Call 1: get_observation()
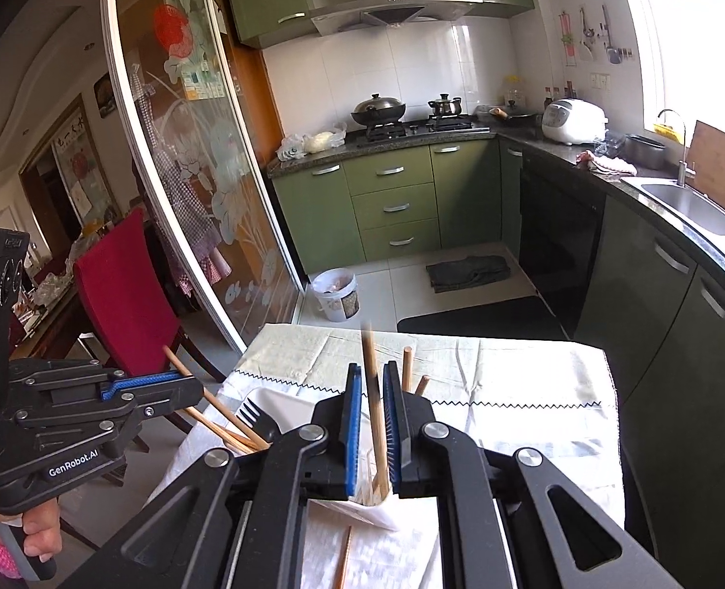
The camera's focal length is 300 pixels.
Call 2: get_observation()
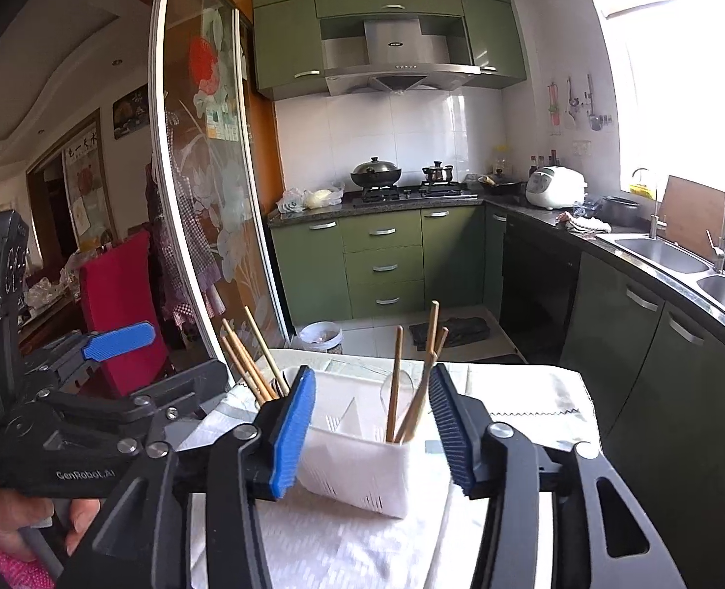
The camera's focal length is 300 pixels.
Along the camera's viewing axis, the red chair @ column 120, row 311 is 2.7 ft out.
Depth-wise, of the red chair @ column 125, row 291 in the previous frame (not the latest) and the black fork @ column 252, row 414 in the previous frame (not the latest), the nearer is the black fork.
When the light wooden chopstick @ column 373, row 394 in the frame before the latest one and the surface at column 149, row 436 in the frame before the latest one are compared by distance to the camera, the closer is the light wooden chopstick @ column 373, row 394 in the frame before the latest one.
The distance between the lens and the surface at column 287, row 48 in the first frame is 4.9 ft.
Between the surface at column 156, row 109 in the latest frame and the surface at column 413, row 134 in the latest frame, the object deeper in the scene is the surface at column 413, row 134 in the latest frame.
